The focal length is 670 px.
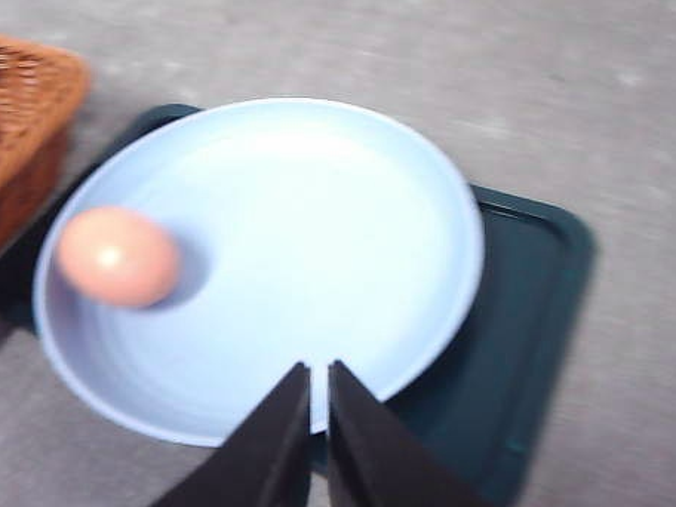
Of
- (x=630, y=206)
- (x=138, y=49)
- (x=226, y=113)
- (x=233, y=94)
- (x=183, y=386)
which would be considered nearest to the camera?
(x=183, y=386)

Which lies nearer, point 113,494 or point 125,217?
point 113,494

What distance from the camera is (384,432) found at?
96 millimetres

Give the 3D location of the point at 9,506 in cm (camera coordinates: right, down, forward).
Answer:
(-13.0, 10.0, 26.7)

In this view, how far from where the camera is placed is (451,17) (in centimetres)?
44.4

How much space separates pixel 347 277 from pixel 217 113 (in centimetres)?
12.0

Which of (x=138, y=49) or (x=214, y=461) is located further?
(x=138, y=49)

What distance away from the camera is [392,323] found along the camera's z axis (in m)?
0.293

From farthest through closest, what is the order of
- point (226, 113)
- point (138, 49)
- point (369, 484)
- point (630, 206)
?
point (138, 49), point (226, 113), point (630, 206), point (369, 484)

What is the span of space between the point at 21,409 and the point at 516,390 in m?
0.211

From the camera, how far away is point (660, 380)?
280 millimetres

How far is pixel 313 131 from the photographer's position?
0.356 meters

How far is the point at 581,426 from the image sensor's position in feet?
0.887

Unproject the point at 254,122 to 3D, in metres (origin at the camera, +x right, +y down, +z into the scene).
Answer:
(-0.045, -0.071, 0.359)

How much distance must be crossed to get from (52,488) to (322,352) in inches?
4.74

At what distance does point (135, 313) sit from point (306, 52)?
0.215m

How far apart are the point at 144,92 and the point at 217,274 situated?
0.540 ft

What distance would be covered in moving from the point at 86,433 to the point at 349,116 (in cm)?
19.7

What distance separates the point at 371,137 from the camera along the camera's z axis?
0.345 metres

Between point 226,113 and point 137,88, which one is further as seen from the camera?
point 137,88

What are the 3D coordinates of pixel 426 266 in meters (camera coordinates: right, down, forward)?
(0.040, 0.006, 0.306)

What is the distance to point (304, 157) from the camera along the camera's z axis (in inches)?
14.02

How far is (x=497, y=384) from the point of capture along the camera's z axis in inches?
10.99
